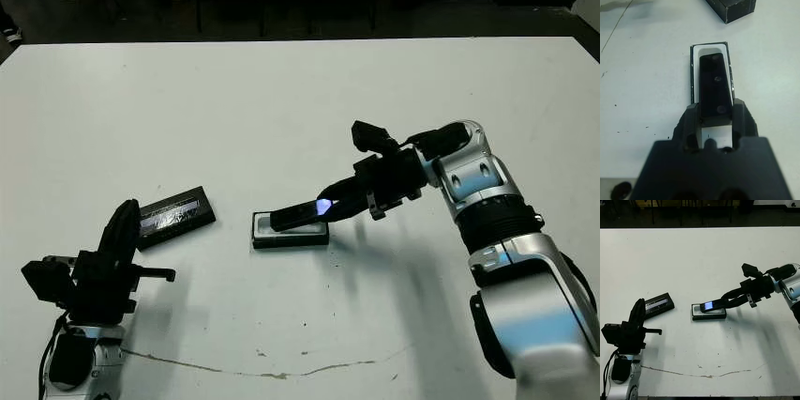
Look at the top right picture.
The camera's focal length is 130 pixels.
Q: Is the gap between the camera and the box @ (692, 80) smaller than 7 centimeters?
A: No.
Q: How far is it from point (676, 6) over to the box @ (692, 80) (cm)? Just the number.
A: 17.1
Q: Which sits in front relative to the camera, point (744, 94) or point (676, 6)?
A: point (744, 94)
